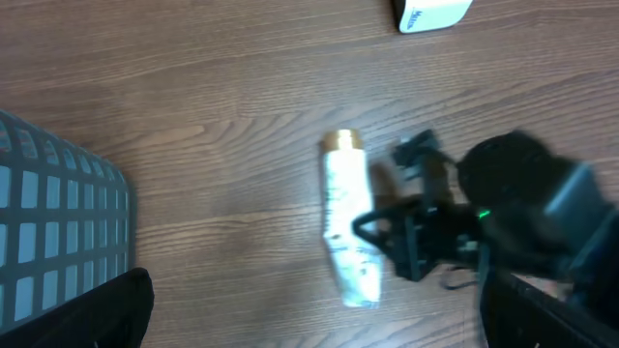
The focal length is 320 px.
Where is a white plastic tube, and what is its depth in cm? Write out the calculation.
Pixel: (355, 255)
Opposite edges: (334, 131), (361, 306)
Size in the image = √((361 - 334)² + (306 - 131)²) = 177 px
True size ≈ 20.2 cm
Distance from the camera = focal length · true size / size in the image = 320 · 20.2 / 177 = 36.5 cm
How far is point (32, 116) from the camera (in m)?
0.408
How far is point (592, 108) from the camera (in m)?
0.427
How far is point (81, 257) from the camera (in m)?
0.268
